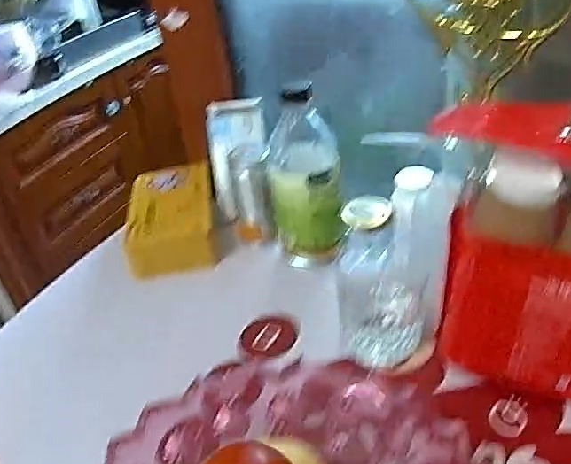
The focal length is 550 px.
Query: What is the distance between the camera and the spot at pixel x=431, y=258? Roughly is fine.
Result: Roughly 49 cm.
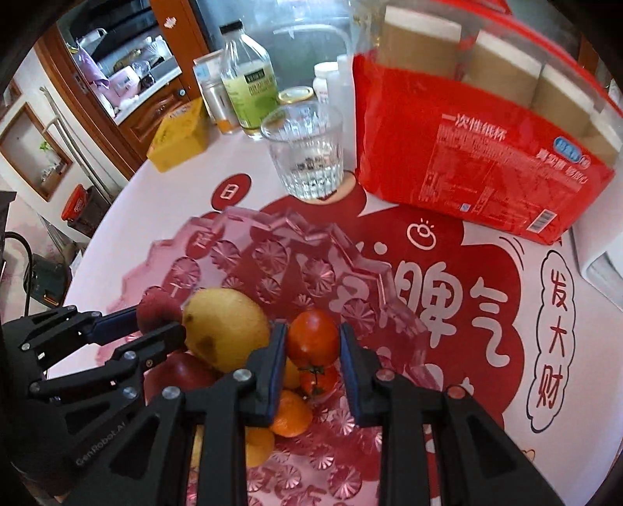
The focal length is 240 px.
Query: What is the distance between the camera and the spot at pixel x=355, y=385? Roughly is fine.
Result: Roughly 8 cm.
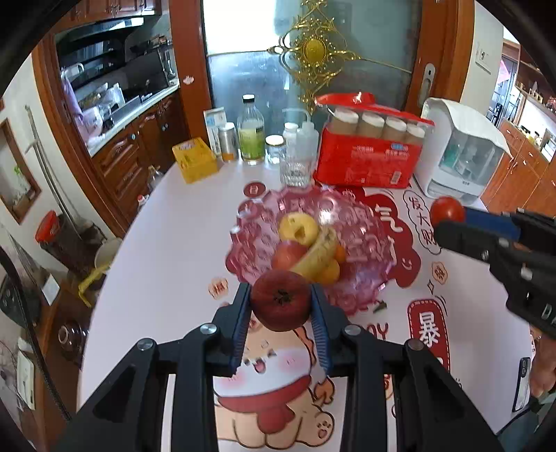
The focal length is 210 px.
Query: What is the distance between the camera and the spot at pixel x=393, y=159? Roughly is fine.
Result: Roughly 45 cm.
